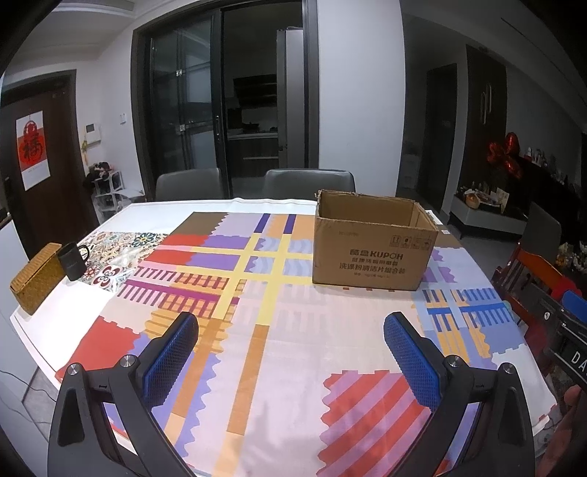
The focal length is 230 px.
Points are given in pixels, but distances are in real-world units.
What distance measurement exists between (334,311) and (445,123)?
3203 millimetres

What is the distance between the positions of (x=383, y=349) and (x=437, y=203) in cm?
309.8

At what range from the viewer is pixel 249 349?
0.34 meters

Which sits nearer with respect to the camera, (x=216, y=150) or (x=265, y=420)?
(x=265, y=420)

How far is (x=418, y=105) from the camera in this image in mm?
2643

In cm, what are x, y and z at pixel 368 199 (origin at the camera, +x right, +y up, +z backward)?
(17.8, 11.3, -48.7)

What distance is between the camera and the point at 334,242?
40.0cm

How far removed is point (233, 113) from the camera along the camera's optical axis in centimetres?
334.2

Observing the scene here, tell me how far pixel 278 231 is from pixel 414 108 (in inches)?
143.96

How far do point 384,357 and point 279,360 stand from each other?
16.8 cm

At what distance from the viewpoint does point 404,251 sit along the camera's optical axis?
381mm

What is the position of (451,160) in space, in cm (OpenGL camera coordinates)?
(202.5, 111.0, -214.0)

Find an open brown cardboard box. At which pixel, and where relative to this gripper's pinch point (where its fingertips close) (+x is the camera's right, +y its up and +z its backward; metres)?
(374, 253), offset (0.155, 0.027, -0.265)

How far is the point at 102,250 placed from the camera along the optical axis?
1.956 feet

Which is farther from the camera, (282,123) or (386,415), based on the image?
(282,123)

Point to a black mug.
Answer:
[73, 261]

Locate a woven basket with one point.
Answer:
(35, 279)

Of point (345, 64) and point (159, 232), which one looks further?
point (345, 64)

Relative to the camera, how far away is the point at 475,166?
6.079 feet

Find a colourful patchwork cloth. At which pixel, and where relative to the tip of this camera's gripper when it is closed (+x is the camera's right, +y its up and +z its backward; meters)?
(264,330), offset (-0.044, -0.105, -0.237)

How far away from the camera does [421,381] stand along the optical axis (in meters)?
0.06
